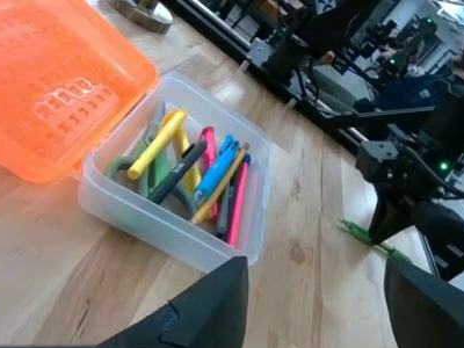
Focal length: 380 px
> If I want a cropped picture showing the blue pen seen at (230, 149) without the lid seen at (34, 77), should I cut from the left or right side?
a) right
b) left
b)
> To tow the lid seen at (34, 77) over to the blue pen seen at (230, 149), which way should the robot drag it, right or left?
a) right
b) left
a)
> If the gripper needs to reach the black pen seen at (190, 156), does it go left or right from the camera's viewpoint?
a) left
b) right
a)
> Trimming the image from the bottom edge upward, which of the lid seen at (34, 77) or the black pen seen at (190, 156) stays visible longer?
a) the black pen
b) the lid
b)
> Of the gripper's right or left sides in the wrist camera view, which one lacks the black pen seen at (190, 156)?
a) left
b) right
b)
